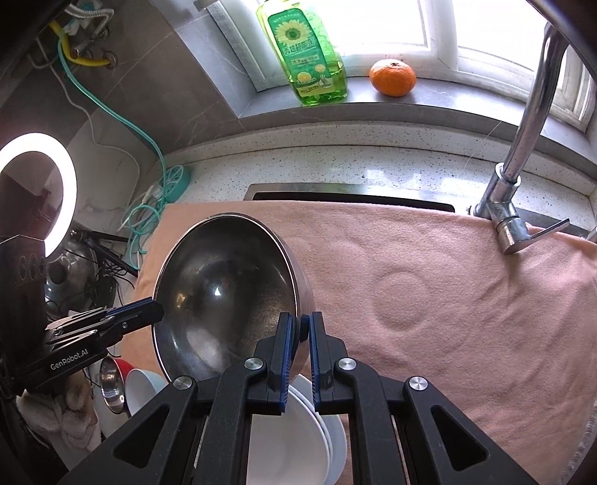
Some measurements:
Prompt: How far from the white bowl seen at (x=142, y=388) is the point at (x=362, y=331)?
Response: about 0.332 metres

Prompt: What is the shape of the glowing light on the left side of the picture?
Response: A ring.

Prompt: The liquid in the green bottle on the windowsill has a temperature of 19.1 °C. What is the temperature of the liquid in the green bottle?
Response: 19.1 °C.

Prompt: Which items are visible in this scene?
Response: A metal bowl, white dishes, a pink cloth, a faucet, a green bottle, an orange fruit, a ring light, cables and robot grippers are visible.

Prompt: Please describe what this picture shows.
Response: A robotic gripper is positioned at a metal bowl beside a cloth-covered kitchen work area, with a window above and a second robot arm to the left.

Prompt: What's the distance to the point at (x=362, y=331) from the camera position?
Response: about 0.229 metres

